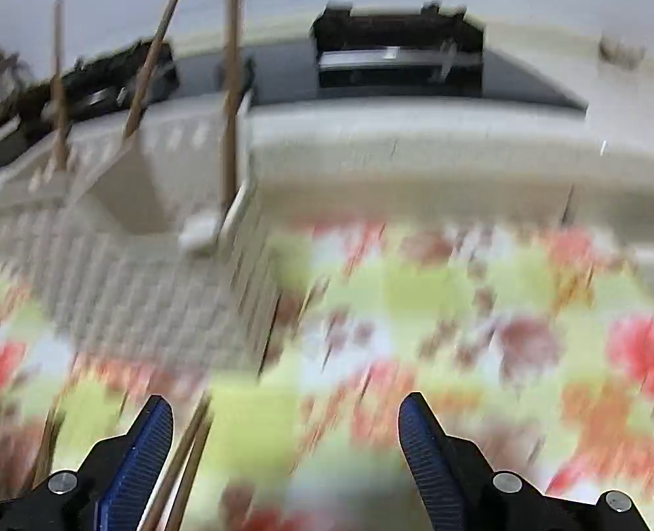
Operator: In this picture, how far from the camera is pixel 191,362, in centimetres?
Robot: It's 23.3 centimetres away.
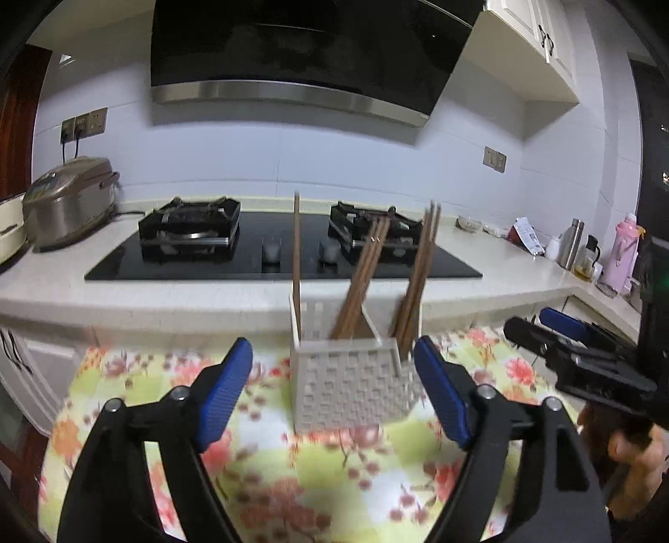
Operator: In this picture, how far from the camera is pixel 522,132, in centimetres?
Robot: It's 95.1 centimetres away.
